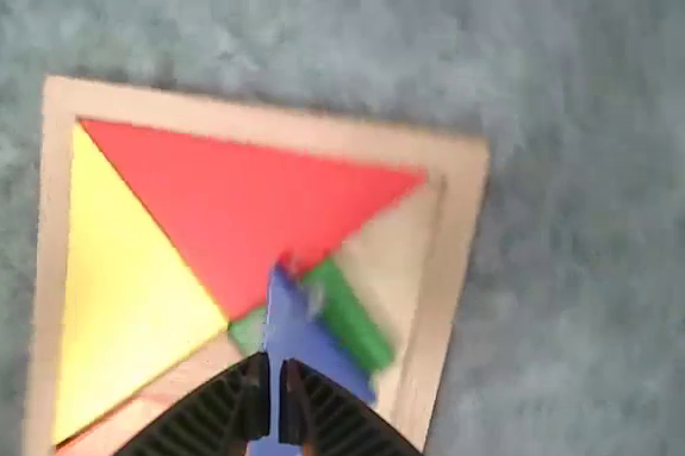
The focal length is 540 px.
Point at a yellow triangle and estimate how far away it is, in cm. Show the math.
Location: (138, 310)
Endpoints: (66, 284), (207, 294)
Size in the image = sqrt((207 - 66)^2 + (294 - 284)^2) = 141 px
Real size ≈ 4.4 cm
Distance from the camera = focal length * real size / size in the image = 540 * 4.4 / 141 = 16.9 cm
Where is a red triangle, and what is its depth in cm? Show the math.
Location: (238, 207)
Endpoints: (227, 314), (253, 146)
Size in the image = sqrt((253 - 227)^2 + (314 - 146)^2) = 170 px
Real size ≈ 4.9 cm
Distance from the camera = focal length * real size / size in the image = 540 * 4.9 / 170 = 15.6 cm
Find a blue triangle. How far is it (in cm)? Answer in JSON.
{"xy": [294, 333], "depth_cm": 15.4}
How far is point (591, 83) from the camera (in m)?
0.146
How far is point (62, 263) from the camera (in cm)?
16.4
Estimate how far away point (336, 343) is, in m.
0.157
